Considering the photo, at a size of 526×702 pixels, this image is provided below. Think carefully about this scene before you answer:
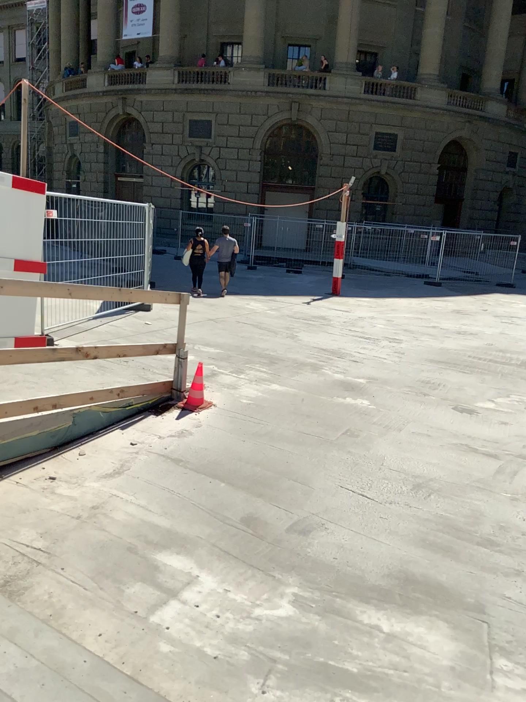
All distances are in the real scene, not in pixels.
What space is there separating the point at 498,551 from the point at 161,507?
2295 millimetres

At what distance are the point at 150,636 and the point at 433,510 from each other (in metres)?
2.30

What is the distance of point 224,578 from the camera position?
343cm

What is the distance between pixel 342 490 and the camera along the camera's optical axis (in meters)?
4.54

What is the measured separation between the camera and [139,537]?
3.77 meters

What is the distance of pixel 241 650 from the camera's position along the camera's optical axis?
2871 millimetres

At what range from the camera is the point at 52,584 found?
3266 mm

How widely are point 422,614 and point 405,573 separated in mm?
360

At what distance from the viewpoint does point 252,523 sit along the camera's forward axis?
400 cm

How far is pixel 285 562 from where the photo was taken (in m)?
3.61

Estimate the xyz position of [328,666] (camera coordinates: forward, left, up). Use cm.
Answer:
(281, -31, -153)

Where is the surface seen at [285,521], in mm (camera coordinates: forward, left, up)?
(4062, -145, -1198)

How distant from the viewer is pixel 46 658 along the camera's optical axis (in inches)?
99.6

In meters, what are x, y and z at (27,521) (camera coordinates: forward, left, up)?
(3.89, 1.58, -1.15)

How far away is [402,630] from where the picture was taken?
3094mm
